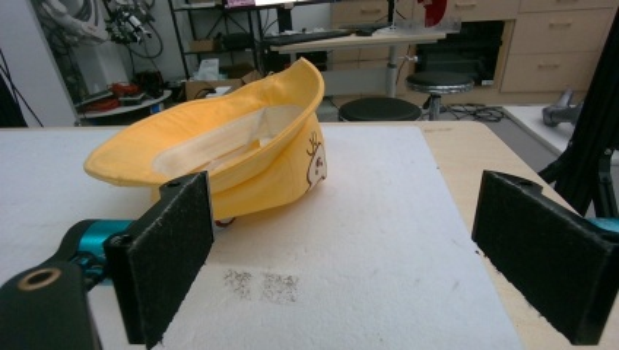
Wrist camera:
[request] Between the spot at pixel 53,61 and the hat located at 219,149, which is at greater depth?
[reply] It would be the spot at pixel 53,61.
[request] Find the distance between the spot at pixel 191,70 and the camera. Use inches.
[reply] Estimated at 126.5in.
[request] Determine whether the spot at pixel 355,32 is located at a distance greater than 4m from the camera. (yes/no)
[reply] No
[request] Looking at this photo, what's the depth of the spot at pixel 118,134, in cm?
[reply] It's about 28.3cm away.
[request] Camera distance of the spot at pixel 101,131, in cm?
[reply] Depth: 49.7cm.
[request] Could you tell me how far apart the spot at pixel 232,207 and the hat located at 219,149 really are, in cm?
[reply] 13.2cm or so.
